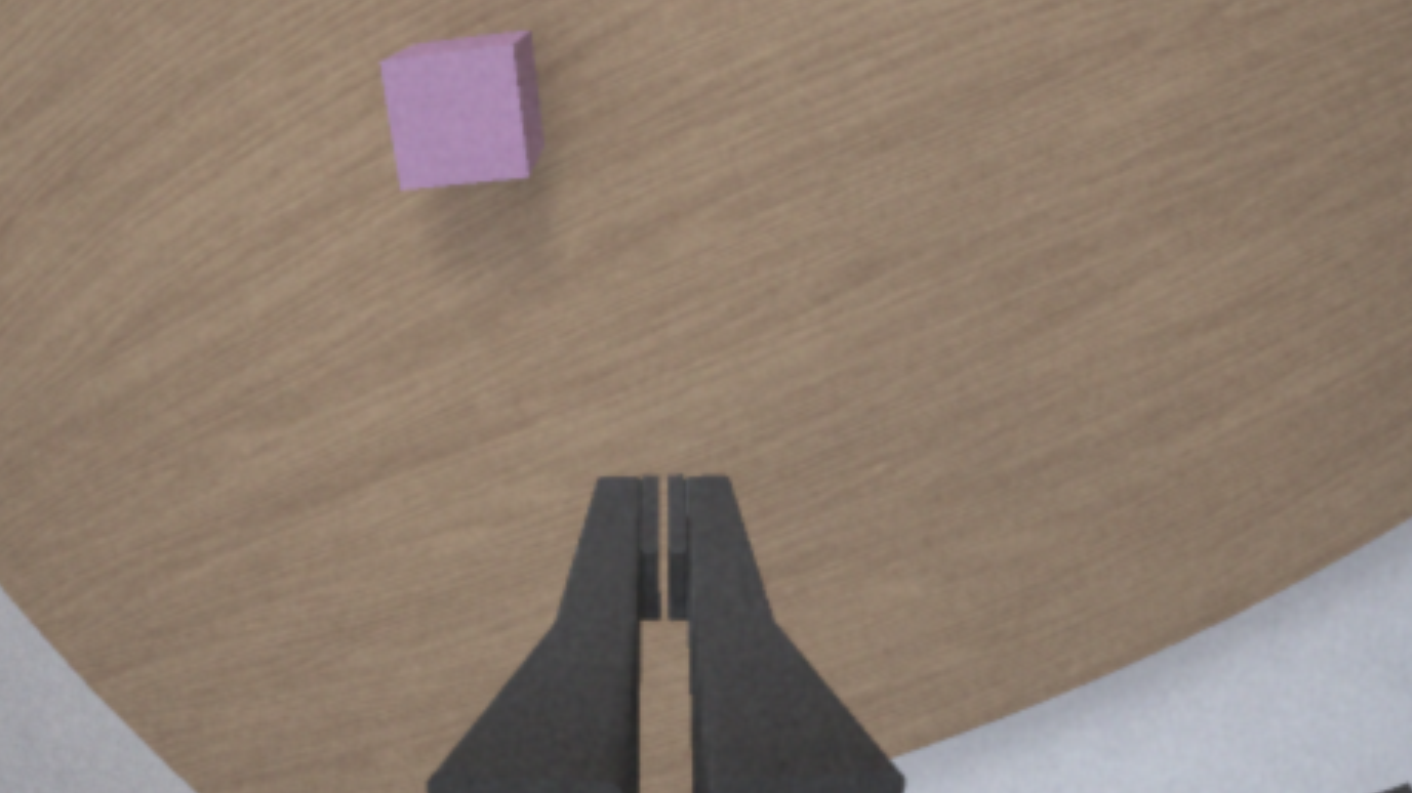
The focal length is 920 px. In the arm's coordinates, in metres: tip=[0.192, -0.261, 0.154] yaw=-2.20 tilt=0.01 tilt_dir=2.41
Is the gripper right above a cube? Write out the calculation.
Cube: pixel (466, 109)
Where the gripper would land: (661, 169)
Error right in the image ~ -0.045 m
Error up in the image ~ 0.025 m
Image right, in the arm's axes = (cos(yaw), sin(yaw)) = (cos(-2.20), sin(-2.20)) = (-0.589, -0.808)
Image up, in the arm's axes = (-sin(yaw), cos(yaw)) = (0.808, -0.589)
Move = error right * image right + error up * image up = -0.045 * (-0.589, -0.808) + 0.025 * (0.808, -0.589) = (0.047, 0.022) m
Target = tip + move = (0.192, -0.261) + (0.047, 0.022) = (0.239, -0.239) m
Distance to move = sqrt(0.047**2 + 0.022**2) = 0.052 m
Lined up (within 0.02 m)? 0.052 >= 0.02, so no
